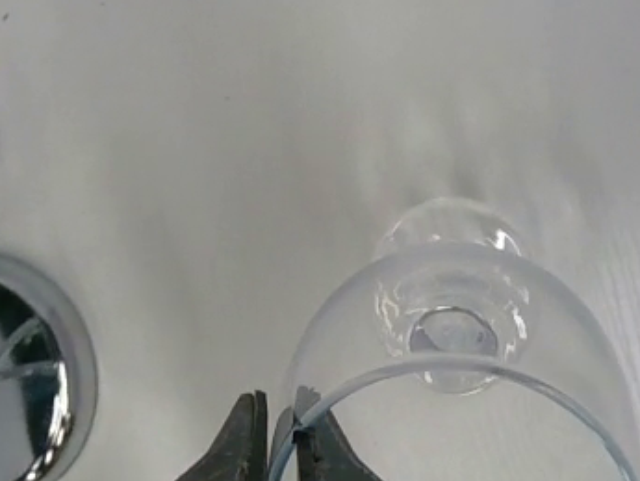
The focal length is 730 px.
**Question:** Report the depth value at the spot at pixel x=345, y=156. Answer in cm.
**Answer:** 37.4 centimeters.

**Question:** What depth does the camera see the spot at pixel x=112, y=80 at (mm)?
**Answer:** 405 millimeters.

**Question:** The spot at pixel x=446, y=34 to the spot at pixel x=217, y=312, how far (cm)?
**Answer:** 18.2 centimeters.

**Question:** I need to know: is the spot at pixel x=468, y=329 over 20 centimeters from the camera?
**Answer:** Yes.

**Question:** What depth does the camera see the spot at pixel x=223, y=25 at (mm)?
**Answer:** 391 millimeters.

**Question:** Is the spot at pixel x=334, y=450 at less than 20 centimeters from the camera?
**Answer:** Yes.

